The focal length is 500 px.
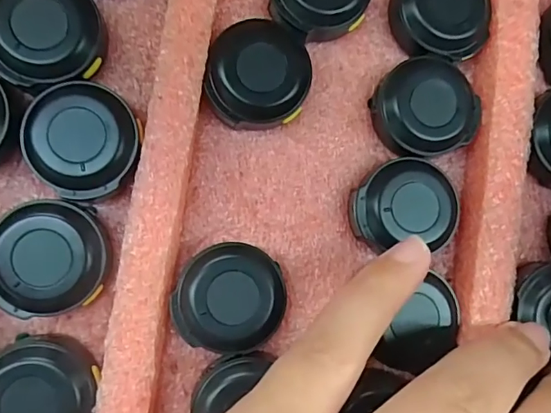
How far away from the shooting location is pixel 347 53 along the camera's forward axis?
15.4 centimetres

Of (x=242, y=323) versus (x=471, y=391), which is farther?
(x=242, y=323)

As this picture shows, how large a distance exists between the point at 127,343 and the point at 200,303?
21 mm

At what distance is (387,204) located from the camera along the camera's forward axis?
0.14 metres

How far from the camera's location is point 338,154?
15.2 centimetres

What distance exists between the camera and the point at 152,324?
0.426 feet

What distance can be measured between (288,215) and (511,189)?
0.07 m

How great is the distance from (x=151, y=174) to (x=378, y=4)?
8.8 centimetres

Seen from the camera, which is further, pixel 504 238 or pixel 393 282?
pixel 504 238

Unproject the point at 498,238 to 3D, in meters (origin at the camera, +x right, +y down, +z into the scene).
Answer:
(0.065, 0.009, 0.145)

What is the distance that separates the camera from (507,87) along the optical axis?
0.488ft

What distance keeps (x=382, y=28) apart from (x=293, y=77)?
1.46 inches

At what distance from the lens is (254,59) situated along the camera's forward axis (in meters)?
0.14

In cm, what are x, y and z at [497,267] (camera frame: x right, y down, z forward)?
(6.4, 1.8, 14.5)

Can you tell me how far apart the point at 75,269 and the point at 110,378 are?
0.03 meters

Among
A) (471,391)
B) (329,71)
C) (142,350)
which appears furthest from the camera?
(329,71)

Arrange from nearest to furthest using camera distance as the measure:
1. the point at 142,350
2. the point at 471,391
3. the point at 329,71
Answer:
the point at 471,391 → the point at 142,350 → the point at 329,71

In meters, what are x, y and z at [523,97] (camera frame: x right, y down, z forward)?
(0.074, -0.033, 0.150)

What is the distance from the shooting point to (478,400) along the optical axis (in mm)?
108

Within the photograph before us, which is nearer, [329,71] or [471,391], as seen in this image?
[471,391]

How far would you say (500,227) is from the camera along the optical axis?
146 millimetres

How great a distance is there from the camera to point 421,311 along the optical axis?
0.458ft
